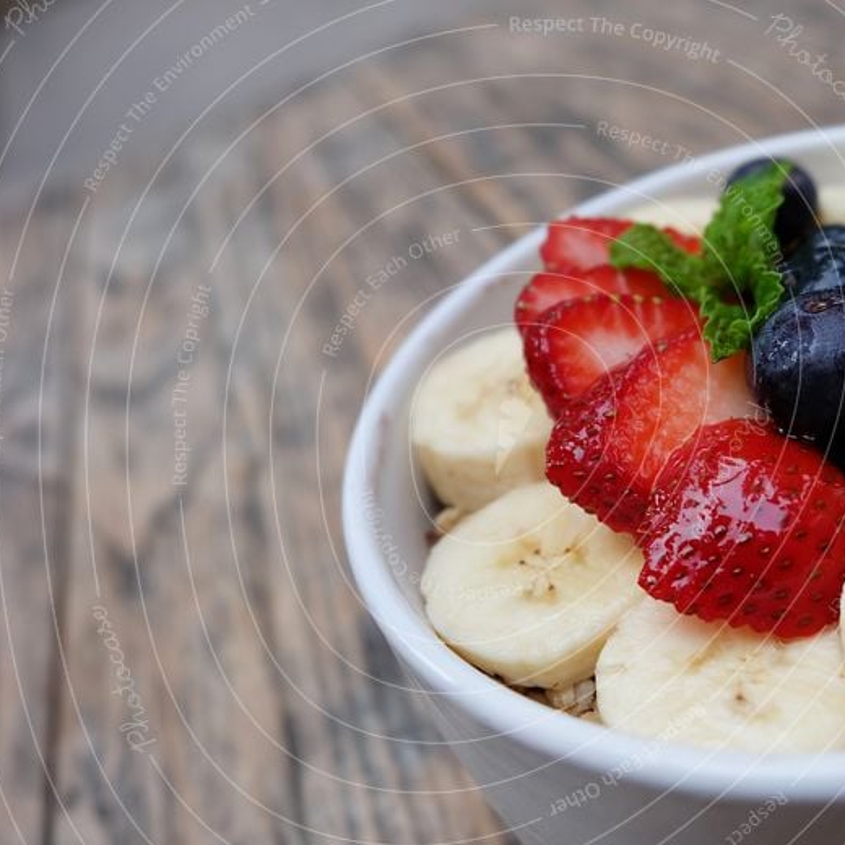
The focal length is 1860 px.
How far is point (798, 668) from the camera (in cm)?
19.8
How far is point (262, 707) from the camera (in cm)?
28.7
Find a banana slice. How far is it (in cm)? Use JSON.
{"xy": [727, 686], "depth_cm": 19.9}
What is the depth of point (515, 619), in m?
0.218
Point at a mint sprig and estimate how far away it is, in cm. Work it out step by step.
Pixel: (722, 260)
Endpoints: (693, 299), (788, 164)
Apparent size = sqrt((788 - 693)**2 + (299 - 164)**2) = 165 px
True size ~ 2.1 cm
Distance = focal length * true size / apparent size = 1860 * 2.1 / 165 = 23.7 cm
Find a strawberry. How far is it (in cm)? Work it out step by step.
Pixel: (751, 532)
Endpoints: (660, 481), (844, 582)
Apparent size = sqrt((844 - 660)**2 + (582 - 481)**2) = 210 px
True size ~ 2.2 cm
Distance = focal length * true size / apparent size = 1860 * 2.2 / 210 = 19.5 cm
